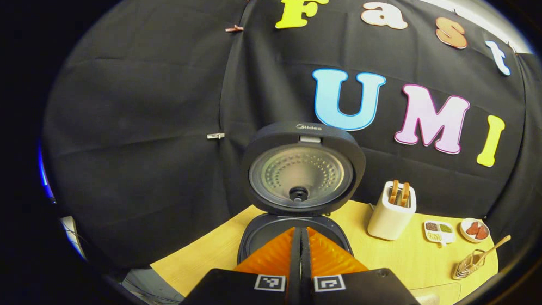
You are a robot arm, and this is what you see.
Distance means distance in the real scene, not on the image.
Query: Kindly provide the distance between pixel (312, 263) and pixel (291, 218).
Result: 298 millimetres
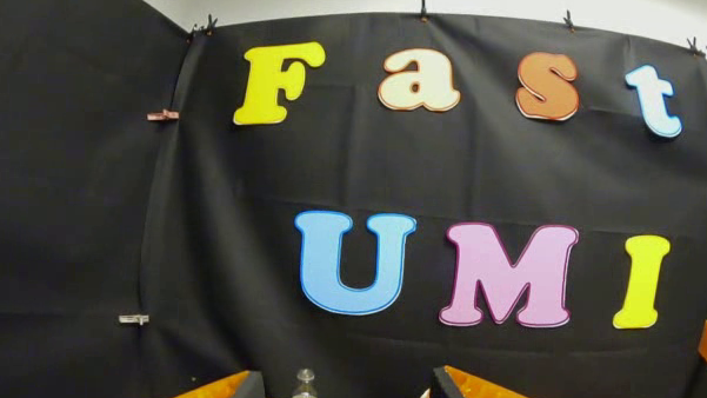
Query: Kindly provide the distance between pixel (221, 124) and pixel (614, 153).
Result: 1213 millimetres
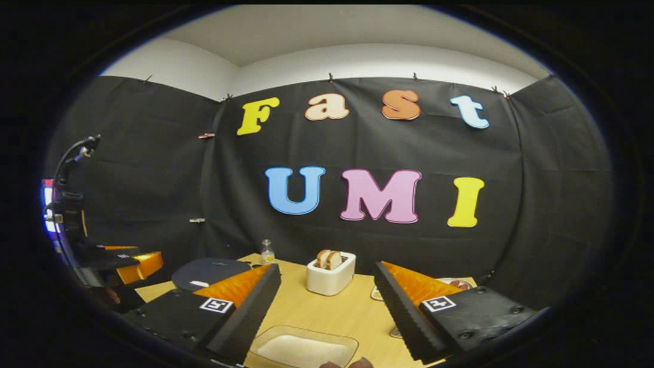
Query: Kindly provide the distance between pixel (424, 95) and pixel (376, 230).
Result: 798 millimetres
